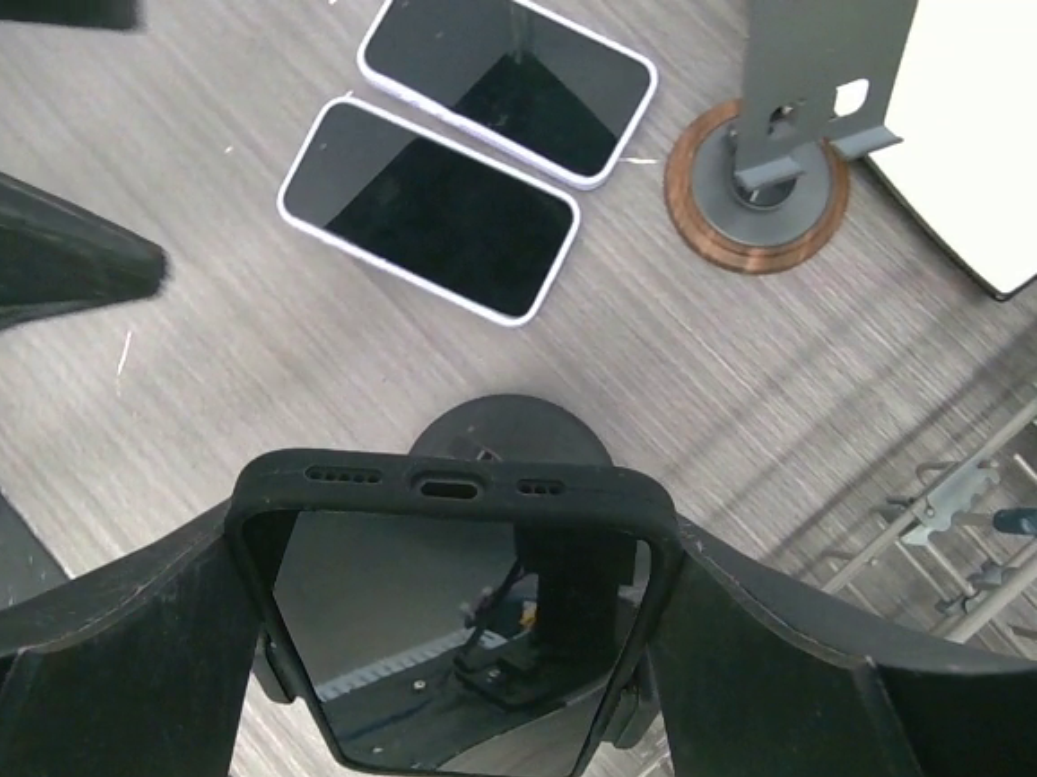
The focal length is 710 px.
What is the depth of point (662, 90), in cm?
37.2
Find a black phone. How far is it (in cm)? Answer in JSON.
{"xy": [460, 609], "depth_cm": 12.3}
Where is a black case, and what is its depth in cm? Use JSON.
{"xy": [296, 480], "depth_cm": 10.8}
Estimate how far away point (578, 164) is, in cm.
36.0
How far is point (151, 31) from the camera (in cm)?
39.1
